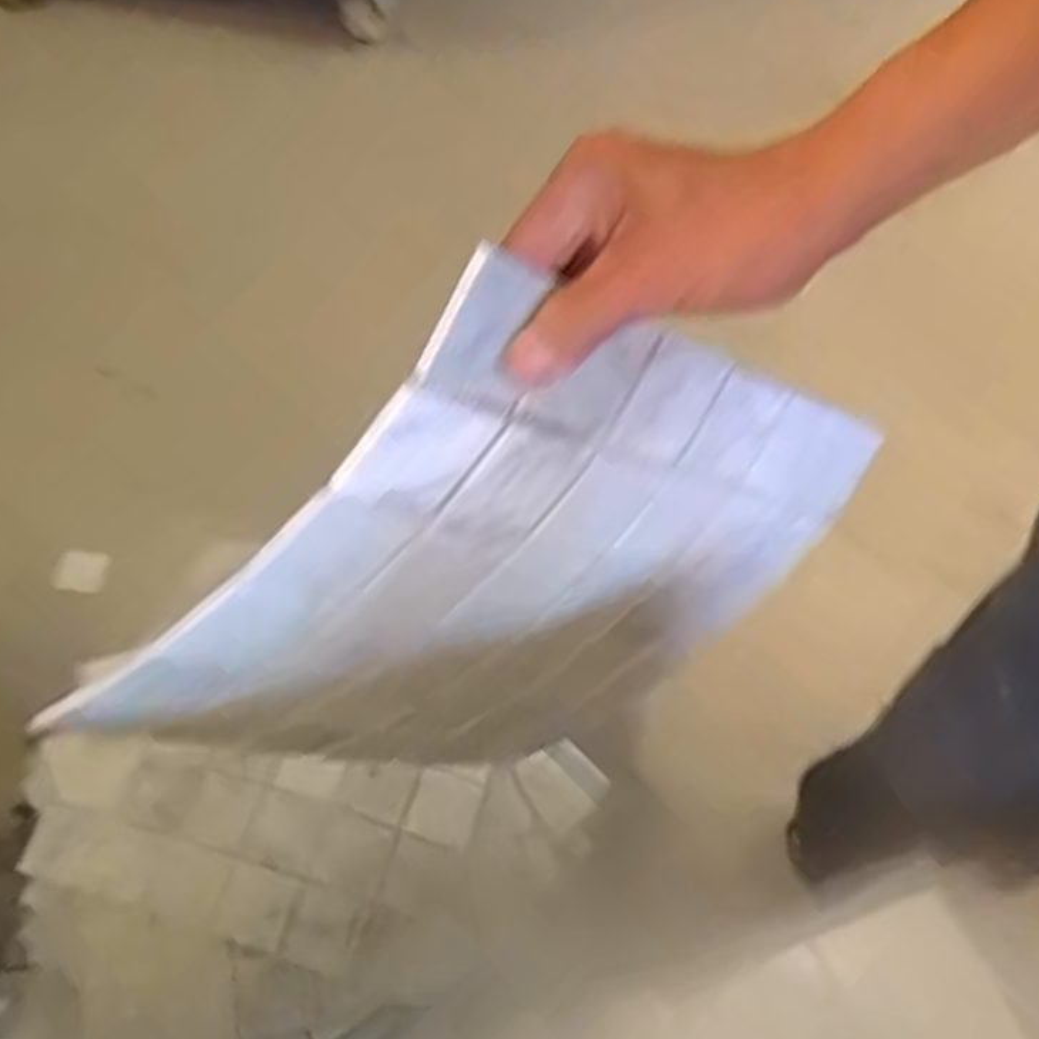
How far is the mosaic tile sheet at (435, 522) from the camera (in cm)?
49.3
